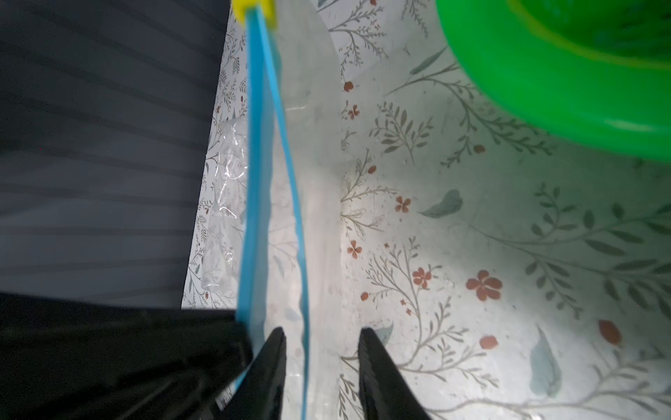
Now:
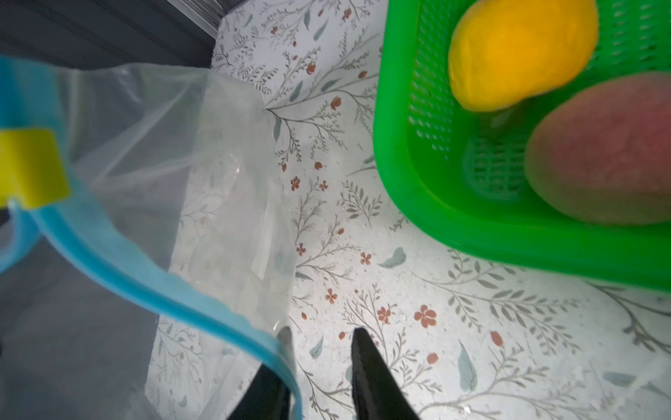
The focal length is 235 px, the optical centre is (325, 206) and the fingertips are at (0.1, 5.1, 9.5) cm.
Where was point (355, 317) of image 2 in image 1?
[383, 277]
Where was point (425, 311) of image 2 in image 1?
[484, 279]
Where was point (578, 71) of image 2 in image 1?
out of view
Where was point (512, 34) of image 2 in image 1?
out of view
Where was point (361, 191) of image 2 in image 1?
[404, 115]
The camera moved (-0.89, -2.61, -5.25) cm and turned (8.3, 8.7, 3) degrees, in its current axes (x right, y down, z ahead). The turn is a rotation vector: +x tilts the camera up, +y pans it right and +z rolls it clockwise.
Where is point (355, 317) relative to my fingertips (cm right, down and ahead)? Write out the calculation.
Same point in image 1: (383, 277)
Lens distortion: small
With the camera's turn undone = (383, 277) rotated by (-8.3, -8.7, -3) degrees = (353, 311)
Disparity in y = 311 − 317 = -6 px, too small to triangulate
Depth ≈ 23.0 cm
Right of the camera ≈ 3.0 cm
Down from the camera ≈ 10.1 cm
From the fingertips = (right, down, depth) − fingertips = (3.0, 10.1, 23.0) − (0.1, 5.1, 9.5) = (2.9, 5.0, 13.5) cm
If I closed now, would that point be between the fingertips? no
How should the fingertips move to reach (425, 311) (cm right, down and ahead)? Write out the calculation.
Same point in image 1: (484, 279)
Lens distortion: small
With the camera's turn undone = (484, 279) rotated by (-8.3, -8.7, -3) degrees = (447, 303)
Disparity in x = 447 − 425 = 22 px
Pixels from centre = 447 − 325 = 122 px
Depth = (focal length × move right − pixels from centre × move ahead) ÷ disparity = (235 × (-0.89) − 122 × (-5.25)) ÷ 22 = (-209.15 − (-640.5)) ÷ 22 = 431.35 ÷ 22 = 19.6 cm
Right of the camera ≈ 8.4 cm
Down from the camera ≈ 8.2 cm
From the fingertips = (right, down, depth) − fingertips = (8.4, 8.2, 19.6) − (0.1, 5.1, 9.5) = (8.3, 3.1, 10.1) cm
If I closed now, would that point be between the fingertips? no
